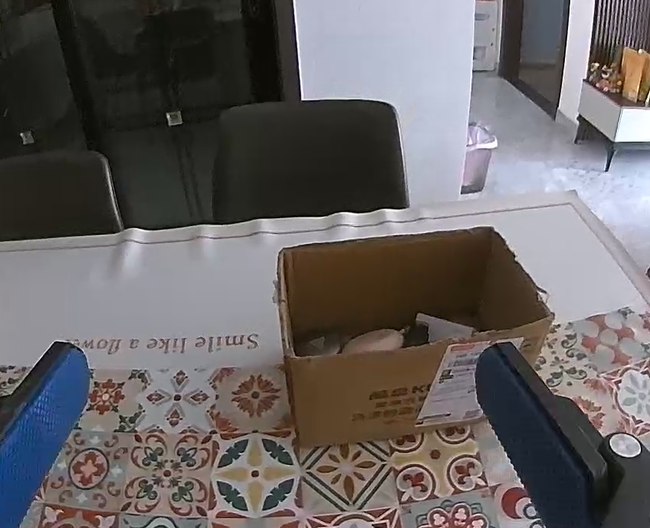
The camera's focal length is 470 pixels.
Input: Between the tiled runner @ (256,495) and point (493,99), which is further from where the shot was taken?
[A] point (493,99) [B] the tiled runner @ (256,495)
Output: A
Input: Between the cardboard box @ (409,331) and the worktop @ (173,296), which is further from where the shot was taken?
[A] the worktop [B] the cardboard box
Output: A
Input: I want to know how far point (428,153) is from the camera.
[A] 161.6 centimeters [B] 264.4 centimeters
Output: A
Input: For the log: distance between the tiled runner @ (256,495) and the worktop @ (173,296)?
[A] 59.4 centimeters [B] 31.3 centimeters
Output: B
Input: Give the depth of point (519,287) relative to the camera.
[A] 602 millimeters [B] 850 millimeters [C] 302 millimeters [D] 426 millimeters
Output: D
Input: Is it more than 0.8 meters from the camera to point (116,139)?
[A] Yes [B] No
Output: A
